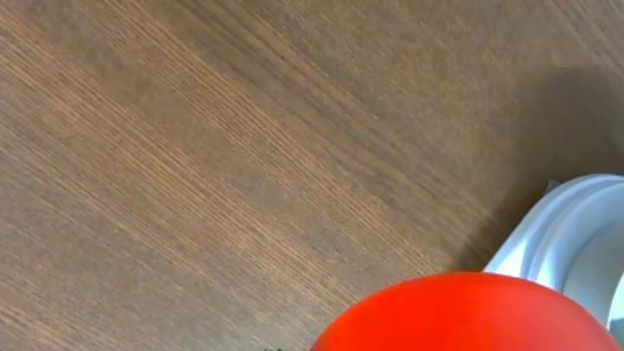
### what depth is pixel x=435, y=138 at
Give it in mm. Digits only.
333

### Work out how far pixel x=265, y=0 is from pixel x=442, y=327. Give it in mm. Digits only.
249

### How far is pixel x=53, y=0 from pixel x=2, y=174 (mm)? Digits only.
88

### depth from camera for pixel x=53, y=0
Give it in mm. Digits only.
261

